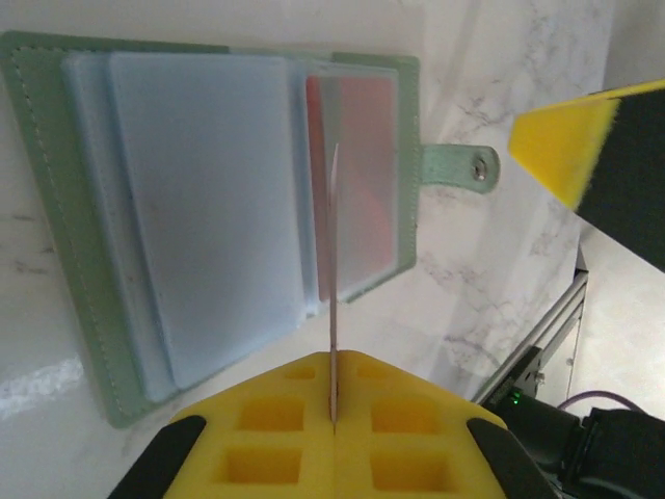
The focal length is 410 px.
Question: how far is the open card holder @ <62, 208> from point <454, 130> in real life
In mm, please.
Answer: about 200 mm

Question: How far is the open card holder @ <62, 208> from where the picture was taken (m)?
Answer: about 0.101 m

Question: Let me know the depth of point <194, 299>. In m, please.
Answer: about 0.124 m

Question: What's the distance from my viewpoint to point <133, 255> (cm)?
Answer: about 11.4 cm

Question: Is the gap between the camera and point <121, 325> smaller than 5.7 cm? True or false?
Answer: false

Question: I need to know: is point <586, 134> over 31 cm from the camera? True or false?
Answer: false

